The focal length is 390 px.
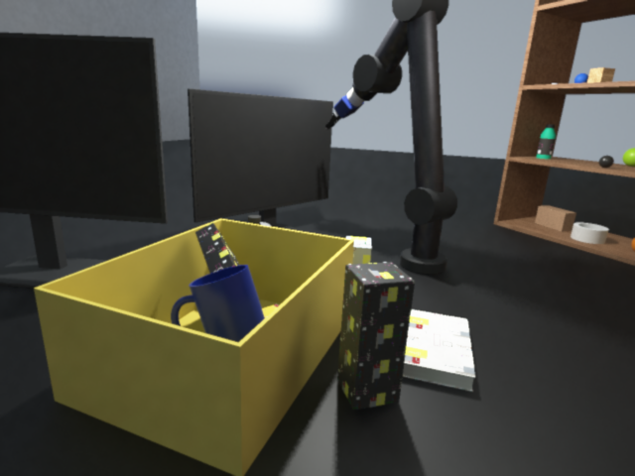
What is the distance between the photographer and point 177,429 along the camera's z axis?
0.463 meters

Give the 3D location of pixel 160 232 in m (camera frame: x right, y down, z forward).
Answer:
(-0.519, -0.018, 1.298)

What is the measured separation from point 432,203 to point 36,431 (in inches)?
34.44

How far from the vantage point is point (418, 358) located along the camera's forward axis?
636mm

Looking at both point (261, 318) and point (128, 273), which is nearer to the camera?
point (261, 318)

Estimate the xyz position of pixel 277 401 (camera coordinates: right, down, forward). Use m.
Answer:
(-0.052, 0.210, 0.506)

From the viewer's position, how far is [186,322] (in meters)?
0.753

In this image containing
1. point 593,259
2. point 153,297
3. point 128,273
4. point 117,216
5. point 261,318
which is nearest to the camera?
point 261,318

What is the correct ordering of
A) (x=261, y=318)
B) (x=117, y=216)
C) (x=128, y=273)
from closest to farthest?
(x=261, y=318), (x=128, y=273), (x=117, y=216)

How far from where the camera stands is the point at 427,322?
2.458 feet

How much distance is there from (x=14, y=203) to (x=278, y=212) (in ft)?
2.969

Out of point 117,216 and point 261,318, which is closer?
point 261,318

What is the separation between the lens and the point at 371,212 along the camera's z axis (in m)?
1.709

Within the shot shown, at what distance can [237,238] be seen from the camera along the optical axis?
842 mm

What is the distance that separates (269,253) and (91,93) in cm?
49.1

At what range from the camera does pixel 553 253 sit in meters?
1.279

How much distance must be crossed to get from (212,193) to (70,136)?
1.198 feet

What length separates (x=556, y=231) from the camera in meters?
1.491

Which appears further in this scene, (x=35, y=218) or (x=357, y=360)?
(x=35, y=218)

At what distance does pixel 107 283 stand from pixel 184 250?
171 millimetres

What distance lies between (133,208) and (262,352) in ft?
1.934

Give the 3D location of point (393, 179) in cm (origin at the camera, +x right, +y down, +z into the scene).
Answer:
(51.1, -39.1, 265.1)

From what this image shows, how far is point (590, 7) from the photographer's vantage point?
1.307 meters
